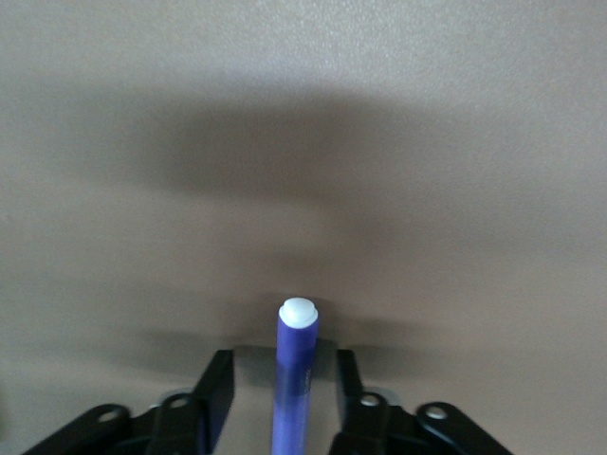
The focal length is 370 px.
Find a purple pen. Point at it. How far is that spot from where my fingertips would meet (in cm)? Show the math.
Where the fingertips would meet: pixel (283, 370), depth ≈ 16.4 cm
Purple pen: pixel (298, 315), depth ≈ 13.9 cm
Forward = object depth - fingertip depth = 13.9 - 16.4 = -2.5 cm
Right of the fingertips ≈ 0.7 cm
Down from the fingertips ≈ -3.1 cm
Total distance = √(forward² + right² + down²) = √((-2.5)² + 0.7² + (-3.1)²) = 4.0 cm
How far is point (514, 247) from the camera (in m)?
0.137
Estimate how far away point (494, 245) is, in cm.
13.7
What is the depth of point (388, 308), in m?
0.147
